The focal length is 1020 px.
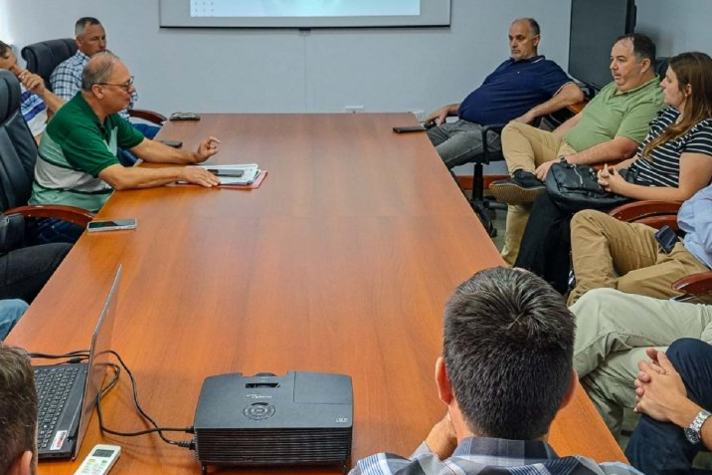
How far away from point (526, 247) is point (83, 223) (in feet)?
6.06

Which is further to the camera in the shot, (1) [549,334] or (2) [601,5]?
(2) [601,5]

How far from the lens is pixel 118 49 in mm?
6990

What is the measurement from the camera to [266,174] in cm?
392

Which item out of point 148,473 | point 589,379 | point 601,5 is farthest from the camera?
point 601,5

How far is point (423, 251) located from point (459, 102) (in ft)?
14.1

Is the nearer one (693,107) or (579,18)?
(693,107)

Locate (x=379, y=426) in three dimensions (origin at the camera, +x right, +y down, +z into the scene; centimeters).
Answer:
(4, 35, 188)

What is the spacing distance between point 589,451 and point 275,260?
1258mm

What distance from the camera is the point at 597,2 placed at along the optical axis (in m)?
5.88

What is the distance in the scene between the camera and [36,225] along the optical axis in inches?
154

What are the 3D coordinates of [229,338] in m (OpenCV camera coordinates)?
(-0.28, 0.23, 2.28)

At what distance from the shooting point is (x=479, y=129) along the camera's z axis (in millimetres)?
5856

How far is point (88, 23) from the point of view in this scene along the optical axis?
230 inches

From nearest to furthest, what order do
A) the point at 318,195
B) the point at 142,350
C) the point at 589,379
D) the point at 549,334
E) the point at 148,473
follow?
the point at 549,334 < the point at 148,473 < the point at 142,350 < the point at 589,379 < the point at 318,195

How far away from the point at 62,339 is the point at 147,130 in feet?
11.8

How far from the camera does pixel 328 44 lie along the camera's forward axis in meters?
7.03

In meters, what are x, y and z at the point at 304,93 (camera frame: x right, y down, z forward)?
(-0.36, -1.00, 7.10)

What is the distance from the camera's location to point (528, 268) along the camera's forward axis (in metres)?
4.30

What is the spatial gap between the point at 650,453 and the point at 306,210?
1.55m

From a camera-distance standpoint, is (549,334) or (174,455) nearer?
(549,334)

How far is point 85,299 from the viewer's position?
2.54m

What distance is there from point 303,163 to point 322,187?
43 centimetres
